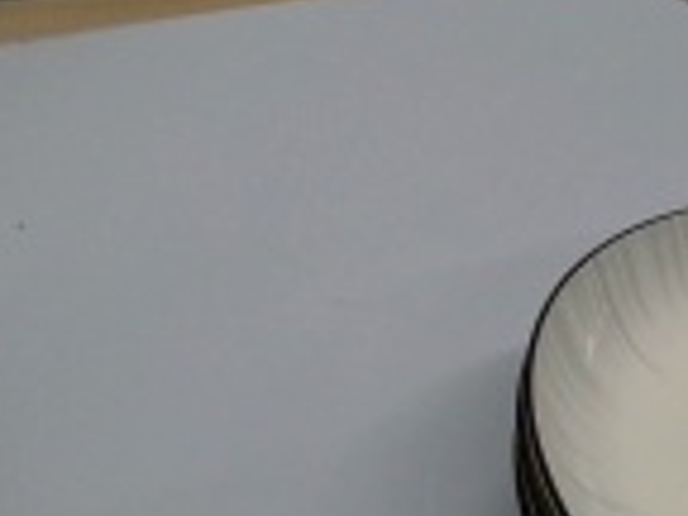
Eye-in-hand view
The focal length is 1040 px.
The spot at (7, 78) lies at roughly 40.7 cm from the camera.
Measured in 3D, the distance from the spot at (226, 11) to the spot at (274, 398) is 25.5 cm.
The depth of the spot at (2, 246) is 31.6 cm.
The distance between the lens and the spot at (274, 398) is 26.7 cm.
